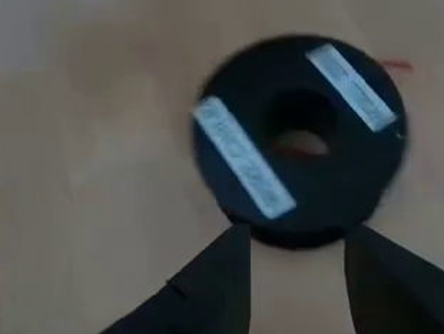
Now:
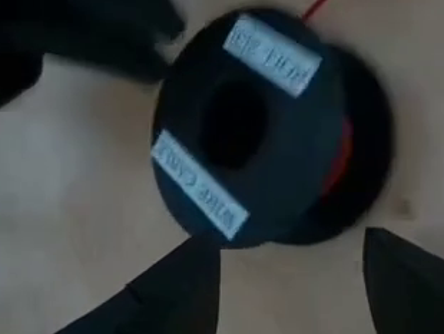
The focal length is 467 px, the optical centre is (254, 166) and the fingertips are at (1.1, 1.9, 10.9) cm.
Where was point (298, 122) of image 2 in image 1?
[366, 151]
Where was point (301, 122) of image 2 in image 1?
[369, 152]
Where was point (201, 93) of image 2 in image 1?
[272, 85]
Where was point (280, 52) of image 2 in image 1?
[364, 91]
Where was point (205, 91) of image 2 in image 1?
[279, 85]
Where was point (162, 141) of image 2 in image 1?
[214, 106]
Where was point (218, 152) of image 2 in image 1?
[272, 140]
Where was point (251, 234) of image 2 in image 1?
[293, 221]
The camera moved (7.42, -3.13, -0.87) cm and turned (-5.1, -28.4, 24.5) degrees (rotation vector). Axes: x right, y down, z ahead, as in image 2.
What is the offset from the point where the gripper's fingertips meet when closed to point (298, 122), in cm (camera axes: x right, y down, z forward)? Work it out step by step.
In image 1: (366, 151)
Lens distortion: small
Without the rotation = (366, 151) rotated by (5.1, 28.4, -24.5) degrees = (633, -20)
Parallax in x = 633 − 298 = 335 px
Pixels from centre = 633 − 254 = 379 px
Depth = (focal length × move right − pixels from centre × move ahead) ÷ parallax = (467 × 7.42 − 379 × (-0.87)) ÷ 335 = (3465.14 − (-329.73)) ÷ 335 = 3794.87 ÷ 335 = 11.3 cm
Right of the camera = (x − centre x) × depth ÷ focal length = (298 − 254) × 11.3 ÷ 467 = 1.1 cm
Down from the camera = (y − centre y) × depth ÷ focal length = (122 − 166) × 11.3 ÷ 467 = -1.1 cm
Offset = (right, down, depth) − fingertips = (1.1, -1.1, 11.3) − (1.1, 1.9, 10.9) = (0.0, -3.0, 0.4) cm
Is that point where the fingertips would close? no
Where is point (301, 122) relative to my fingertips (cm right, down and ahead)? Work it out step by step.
In image 1: (369, 152)
Lens distortion: small
Without the rotation = (369, 152) rotated by (5.1, 28.4, -24.5) degrees = (638, -21)
Parallax in x = 638 − 301 = 337 px
Pixels from centre = 638 − 254 = 384 px
Depth = (focal length × move right − pixels from centre × move ahead) ÷ parallax = (467 × 7.42 − 384 × (-0.87)) ÷ 337 = (3465.14 − (-334.08)) ÷ 337 = 3799.22 ÷ 337 = 11.3 cm
Right of the camera = (x − centre x) × depth ÷ focal length = (301 − 254) × 11.3 ÷ 467 = 1.1 cm
Down from the camera = (y − centre y) × depth ÷ focal length = (122 − 166) × 11.3 ÷ 467 = -1.1 cm
Offset = (right, down, depth) − fingertips = (1.1, -1.1, 11.3) − (1.1, 1.9, 10.9) = (0.0, -3.0, 0.4) cm
Is that point where the fingertips would close? no
